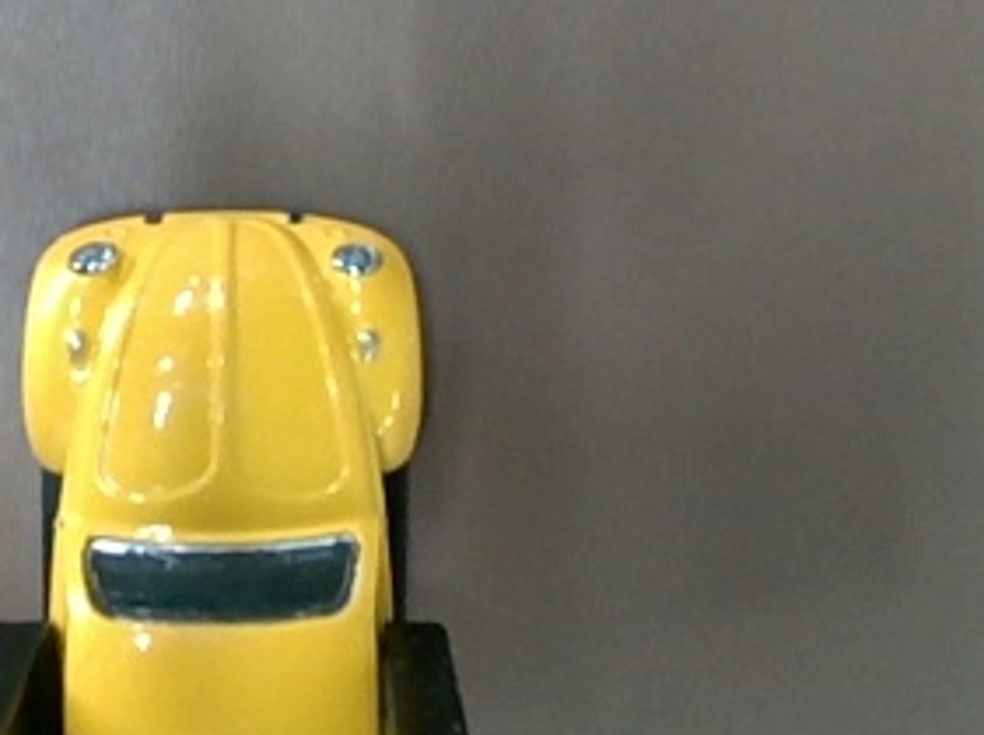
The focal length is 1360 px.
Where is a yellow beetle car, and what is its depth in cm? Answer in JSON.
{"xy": [222, 362], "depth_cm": 14.5}
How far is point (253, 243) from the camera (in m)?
0.15
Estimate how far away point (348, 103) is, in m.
0.17
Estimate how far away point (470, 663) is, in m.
0.18
